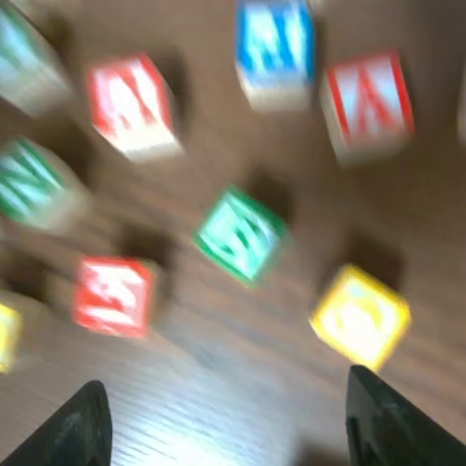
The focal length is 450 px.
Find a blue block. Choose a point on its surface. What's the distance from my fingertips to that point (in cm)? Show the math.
Where the fingertips would meet: pixel (213, 412), depth ≈ 9.5 cm
Blue block: pixel (276, 29), depth ≈ 19.2 cm
Ahead = object depth - fingertip depth = 19.2 - 9.5 = 9.7 cm
Right of the fingertips ≈ 2.7 cm
Down from the fingertips ≈ -12.8 cm
Distance = sqrt(ahead^2 + right^2 + down^2) = sqrt(9.7^2 + 2.7^2 + (-12.8)^2) = 16.3 cm
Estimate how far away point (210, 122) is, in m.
0.225
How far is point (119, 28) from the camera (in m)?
0.236
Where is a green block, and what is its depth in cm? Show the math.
Location: (242, 230)
Edge pixels: (221, 265), (261, 204)
Apparent size = sqrt((261 - 221)^2 + (265 - 204)^2) = 73 px
Physical size ≈ 3.1 cm
Depth = focal length * physical size / apparent size = 450 * 3.1 / 73 = 19.1 cm
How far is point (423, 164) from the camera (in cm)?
20.9
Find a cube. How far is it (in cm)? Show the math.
Location: (362, 314)
Edge pixels: (338, 351), (382, 285)
Apparent size = sqrt((382 - 338)^2 + (351 - 285)^2) = 79 px
Physical size ≈ 3.2 cm
Depth = focal length * physical size / apparent size = 450 * 3.2 / 79 = 18.2 cm
